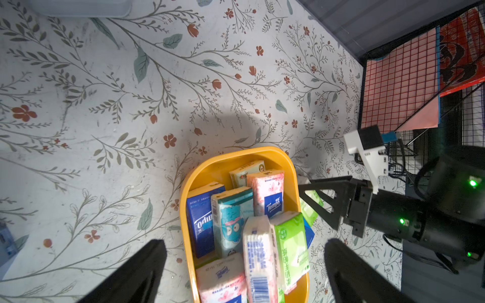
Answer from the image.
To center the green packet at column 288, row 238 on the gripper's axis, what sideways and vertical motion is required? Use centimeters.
5.6 cm right and 9.0 cm down.
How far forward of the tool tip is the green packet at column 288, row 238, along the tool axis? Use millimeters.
75 mm.
